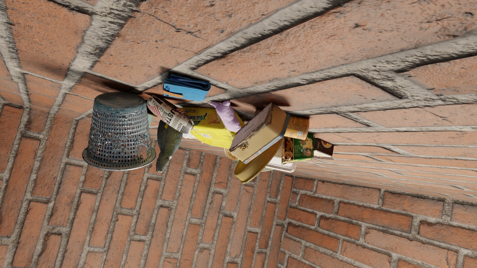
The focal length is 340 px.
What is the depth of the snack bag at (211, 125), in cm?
110.7
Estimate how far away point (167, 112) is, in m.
1.02
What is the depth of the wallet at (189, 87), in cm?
81.2
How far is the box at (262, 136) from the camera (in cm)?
85.1
